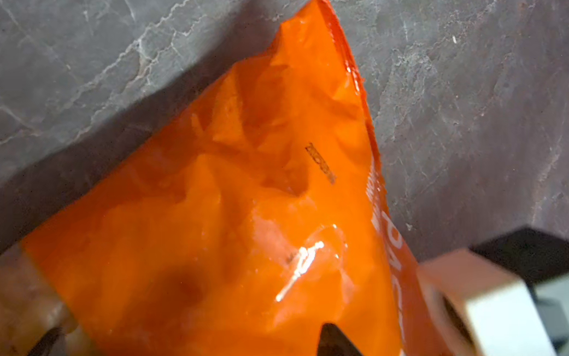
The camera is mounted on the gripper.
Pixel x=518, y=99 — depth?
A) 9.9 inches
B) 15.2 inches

B) 15.2 inches

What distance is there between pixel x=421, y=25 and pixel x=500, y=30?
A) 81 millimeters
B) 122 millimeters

B) 122 millimeters

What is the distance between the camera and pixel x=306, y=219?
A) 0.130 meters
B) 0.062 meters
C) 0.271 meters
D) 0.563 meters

A) 0.130 meters

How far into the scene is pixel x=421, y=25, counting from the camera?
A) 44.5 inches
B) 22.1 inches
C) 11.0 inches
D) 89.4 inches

C) 11.0 inches

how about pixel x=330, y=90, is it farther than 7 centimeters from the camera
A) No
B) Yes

B) Yes

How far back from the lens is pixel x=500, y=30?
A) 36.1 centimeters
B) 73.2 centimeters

A) 36.1 centimeters

